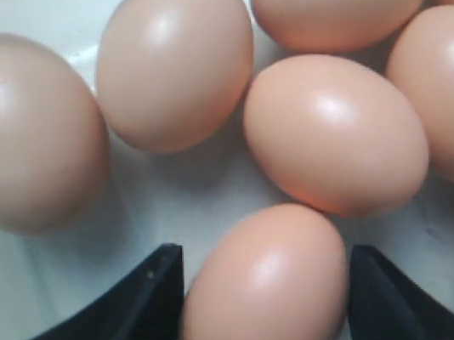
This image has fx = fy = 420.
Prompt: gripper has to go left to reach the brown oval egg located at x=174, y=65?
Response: yes

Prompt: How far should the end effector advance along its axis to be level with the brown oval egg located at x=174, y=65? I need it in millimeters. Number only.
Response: 5

